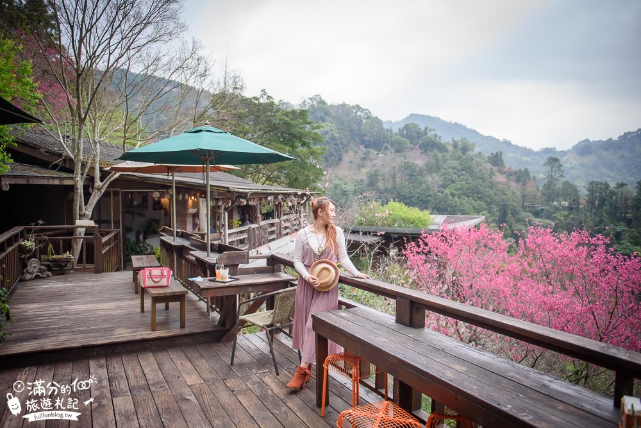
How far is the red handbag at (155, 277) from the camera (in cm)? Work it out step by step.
Endpoints: (138, 273), (171, 272)
Actual span ~ 38.7 cm
Span in pixels = sqrt((171 - 138)**2 + (273 - 272)**2) = 33 px
Focal length ~ 380 px
Distance from the camera = focal length * actual span / span in pixels = 380 * 38.7 / 33 = 445.6 cm
